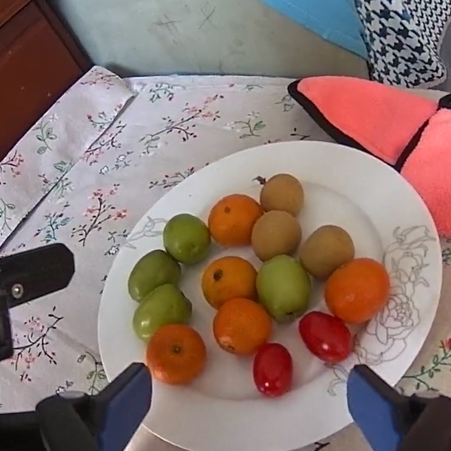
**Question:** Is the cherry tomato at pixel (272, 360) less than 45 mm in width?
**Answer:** yes

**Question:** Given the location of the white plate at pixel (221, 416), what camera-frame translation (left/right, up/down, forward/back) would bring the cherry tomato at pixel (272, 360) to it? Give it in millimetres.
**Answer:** left 25 mm, then down 30 mm, then forward 4 mm

